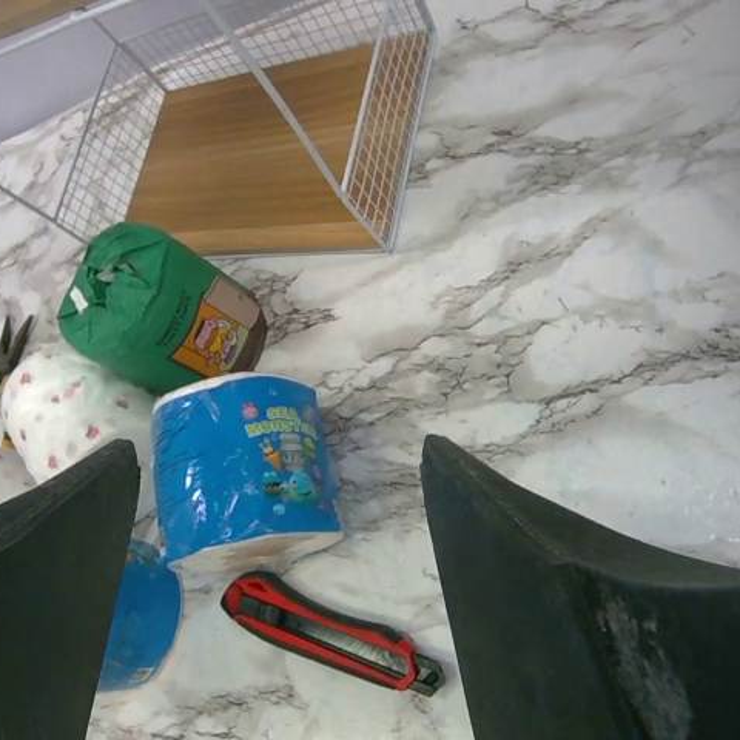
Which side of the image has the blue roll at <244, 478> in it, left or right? left
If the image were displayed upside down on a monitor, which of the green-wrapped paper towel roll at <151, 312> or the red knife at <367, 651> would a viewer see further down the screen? the green-wrapped paper towel roll
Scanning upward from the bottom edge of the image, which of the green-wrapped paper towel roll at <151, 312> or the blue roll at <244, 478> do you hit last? the green-wrapped paper towel roll
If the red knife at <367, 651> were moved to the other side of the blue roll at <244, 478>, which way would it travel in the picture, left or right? left
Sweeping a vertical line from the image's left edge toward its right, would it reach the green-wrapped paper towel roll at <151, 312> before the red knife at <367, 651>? yes
